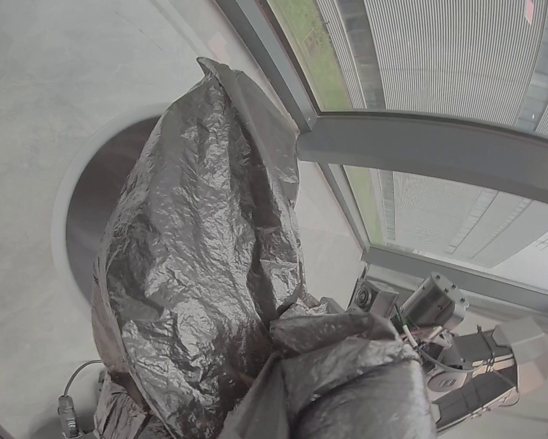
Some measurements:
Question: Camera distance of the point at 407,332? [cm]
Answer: 21.7 centimetres

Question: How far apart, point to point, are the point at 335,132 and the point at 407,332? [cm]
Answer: 56.4 centimetres

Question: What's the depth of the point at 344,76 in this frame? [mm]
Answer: 541 millimetres

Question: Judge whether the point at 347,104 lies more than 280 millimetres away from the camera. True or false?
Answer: true

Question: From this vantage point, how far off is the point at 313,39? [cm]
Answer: 47.0 centimetres

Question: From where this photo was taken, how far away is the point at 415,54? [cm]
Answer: 38.7 centimetres

